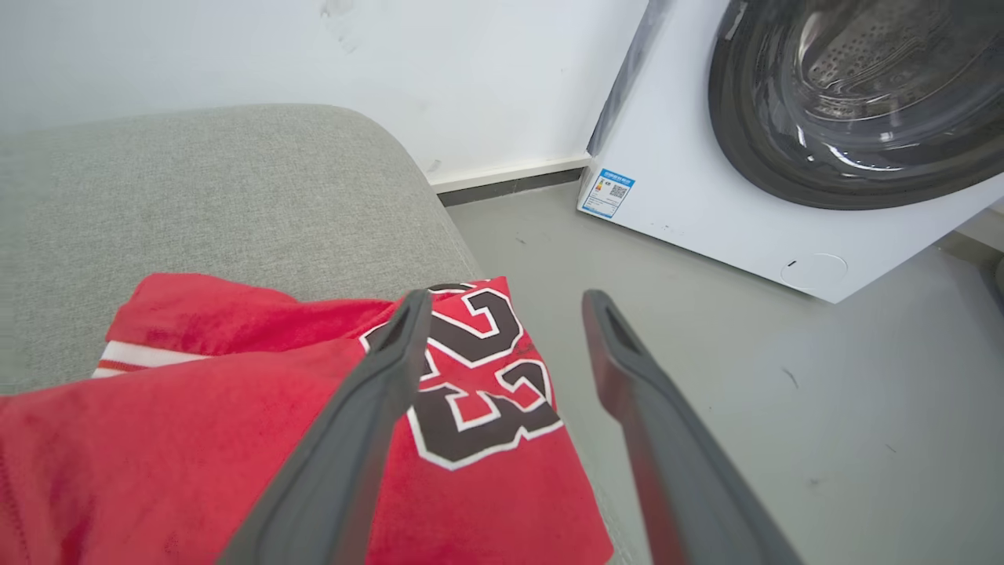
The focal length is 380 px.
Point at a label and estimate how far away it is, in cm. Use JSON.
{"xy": [612, 187], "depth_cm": 81.3}
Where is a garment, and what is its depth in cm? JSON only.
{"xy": [144, 452], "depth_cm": 12.2}
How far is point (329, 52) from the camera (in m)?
0.485
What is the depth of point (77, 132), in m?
0.257
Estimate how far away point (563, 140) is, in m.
0.816
